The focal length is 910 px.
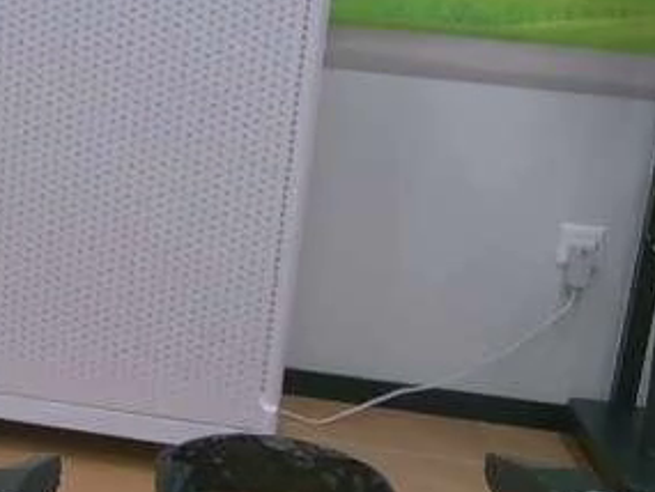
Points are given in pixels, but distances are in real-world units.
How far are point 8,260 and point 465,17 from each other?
0.998 metres

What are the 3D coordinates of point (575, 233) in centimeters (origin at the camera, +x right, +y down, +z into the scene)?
(49.1, -2.4, 187.6)

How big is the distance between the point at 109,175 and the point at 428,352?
84.7 centimetres

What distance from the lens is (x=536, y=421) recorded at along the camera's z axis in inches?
76.47

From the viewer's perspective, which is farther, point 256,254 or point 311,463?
point 256,254

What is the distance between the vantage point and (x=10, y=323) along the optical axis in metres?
1.418

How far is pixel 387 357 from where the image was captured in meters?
1.935

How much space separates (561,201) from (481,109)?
246 millimetres

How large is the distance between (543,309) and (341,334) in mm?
416

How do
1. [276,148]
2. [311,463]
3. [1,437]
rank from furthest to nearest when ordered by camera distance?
[1,437]
[276,148]
[311,463]

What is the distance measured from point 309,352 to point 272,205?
627mm

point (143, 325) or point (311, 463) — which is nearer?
point (311, 463)

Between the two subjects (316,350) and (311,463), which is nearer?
(311,463)

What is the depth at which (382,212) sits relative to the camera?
1884mm

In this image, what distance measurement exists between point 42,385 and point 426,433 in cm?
78.8

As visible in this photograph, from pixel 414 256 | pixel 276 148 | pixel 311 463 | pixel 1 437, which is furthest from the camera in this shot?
pixel 414 256

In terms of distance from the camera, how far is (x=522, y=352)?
192.7cm

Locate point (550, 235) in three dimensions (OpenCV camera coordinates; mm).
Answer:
(444, -20, 1886)

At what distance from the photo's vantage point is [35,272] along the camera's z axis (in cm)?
140.3

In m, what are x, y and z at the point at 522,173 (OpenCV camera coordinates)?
(0.385, -0.144, 1.867)

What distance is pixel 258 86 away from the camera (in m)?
1.352

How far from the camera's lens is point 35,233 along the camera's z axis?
4.570 ft

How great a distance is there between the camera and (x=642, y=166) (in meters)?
1.861
